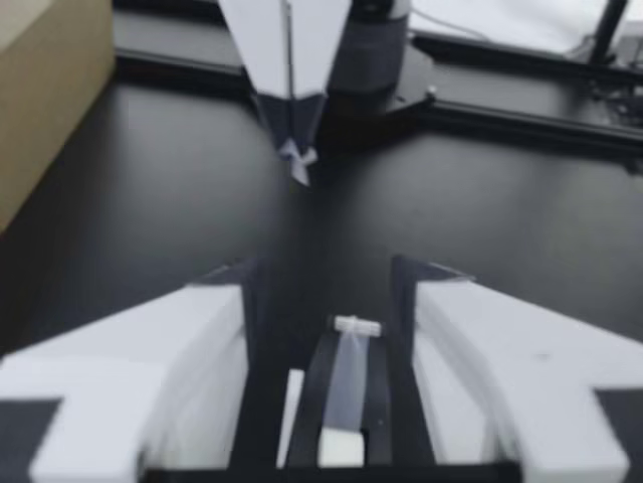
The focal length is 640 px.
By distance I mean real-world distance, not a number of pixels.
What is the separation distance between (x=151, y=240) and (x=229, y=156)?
0.12 meters

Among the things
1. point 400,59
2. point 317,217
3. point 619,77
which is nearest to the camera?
point 317,217

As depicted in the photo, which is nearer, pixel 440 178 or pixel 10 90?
pixel 10 90

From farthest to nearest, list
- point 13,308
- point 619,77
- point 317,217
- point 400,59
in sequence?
1. point 619,77
2. point 400,59
3. point 317,217
4. point 13,308

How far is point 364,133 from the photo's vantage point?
0.62m

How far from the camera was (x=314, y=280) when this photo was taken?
468 millimetres

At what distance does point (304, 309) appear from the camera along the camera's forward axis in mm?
446

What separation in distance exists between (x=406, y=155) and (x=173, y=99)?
23.1 cm

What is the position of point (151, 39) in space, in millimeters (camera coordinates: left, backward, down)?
(208, -701, -217)

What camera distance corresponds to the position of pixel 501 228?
0.54 m

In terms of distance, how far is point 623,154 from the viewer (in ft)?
2.17

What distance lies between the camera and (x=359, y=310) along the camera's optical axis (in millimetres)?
452

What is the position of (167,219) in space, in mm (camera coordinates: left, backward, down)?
(133, -492, -14)

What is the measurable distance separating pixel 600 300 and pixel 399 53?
298mm

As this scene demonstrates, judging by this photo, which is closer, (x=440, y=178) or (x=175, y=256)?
(x=175, y=256)

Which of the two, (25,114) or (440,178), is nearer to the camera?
(25,114)

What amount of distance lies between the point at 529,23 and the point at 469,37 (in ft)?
0.30

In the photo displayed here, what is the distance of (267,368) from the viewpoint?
0.41 meters

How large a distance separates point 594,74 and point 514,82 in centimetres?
11.2

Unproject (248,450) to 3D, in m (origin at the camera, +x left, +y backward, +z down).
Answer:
(0.053, -0.364, 0.121)

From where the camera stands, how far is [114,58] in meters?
0.63

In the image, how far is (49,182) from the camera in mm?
501
